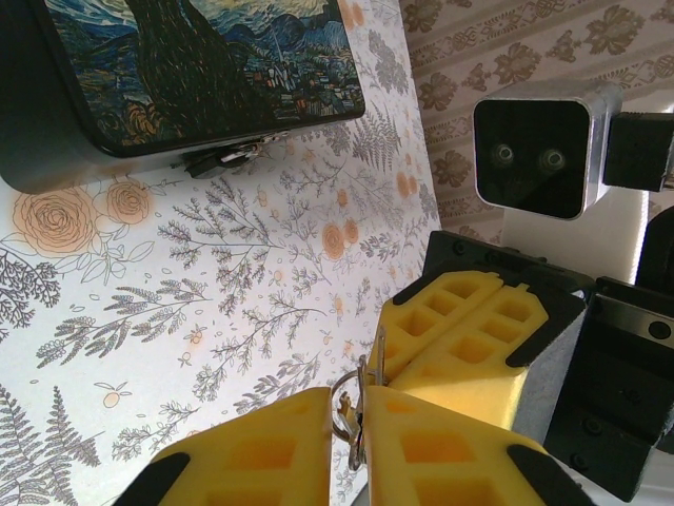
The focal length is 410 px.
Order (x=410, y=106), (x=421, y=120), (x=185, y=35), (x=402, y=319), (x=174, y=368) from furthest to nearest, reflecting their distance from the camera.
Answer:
1. (x=421, y=120)
2. (x=410, y=106)
3. (x=174, y=368)
4. (x=185, y=35)
5. (x=402, y=319)

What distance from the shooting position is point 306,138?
41.8cm

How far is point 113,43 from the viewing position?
6.44 inches

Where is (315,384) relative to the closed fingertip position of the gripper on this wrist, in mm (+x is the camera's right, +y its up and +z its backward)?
(-25, -87, -287)

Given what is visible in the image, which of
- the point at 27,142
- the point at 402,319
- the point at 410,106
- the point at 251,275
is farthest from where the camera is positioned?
the point at 410,106

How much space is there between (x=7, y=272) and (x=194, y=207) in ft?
0.390

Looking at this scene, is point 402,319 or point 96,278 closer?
point 402,319

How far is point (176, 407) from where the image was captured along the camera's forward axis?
0.261 meters

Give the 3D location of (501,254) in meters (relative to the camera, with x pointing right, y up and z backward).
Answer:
(0.064, 0.000, -0.162)

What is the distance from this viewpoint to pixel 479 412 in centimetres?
10.7

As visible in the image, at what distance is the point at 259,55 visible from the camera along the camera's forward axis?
0.782 feet

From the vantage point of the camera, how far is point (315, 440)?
0.219 ft

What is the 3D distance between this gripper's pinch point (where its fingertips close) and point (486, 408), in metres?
0.039

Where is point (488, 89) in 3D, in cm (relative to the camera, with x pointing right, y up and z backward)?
(25.3, 28.2, -70.0)

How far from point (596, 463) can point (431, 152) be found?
2.262 feet

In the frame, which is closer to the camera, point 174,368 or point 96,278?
point 96,278

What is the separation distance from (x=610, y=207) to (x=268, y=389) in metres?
0.272

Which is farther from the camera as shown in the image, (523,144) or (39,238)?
(39,238)

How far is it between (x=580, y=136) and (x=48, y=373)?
25.3 cm

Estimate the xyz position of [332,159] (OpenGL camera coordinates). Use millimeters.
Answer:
(-9, 104, -454)

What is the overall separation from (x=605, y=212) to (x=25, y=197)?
0.858 feet

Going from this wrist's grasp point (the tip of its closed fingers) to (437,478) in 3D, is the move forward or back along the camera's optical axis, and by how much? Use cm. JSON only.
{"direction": "back", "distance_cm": 3.6}

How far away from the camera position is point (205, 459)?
6.2cm

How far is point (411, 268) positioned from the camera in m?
0.597

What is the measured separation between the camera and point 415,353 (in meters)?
0.116

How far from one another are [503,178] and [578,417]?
90 millimetres

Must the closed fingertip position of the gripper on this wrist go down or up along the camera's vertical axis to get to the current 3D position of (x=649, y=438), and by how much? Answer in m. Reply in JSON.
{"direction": "down", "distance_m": 0.026}
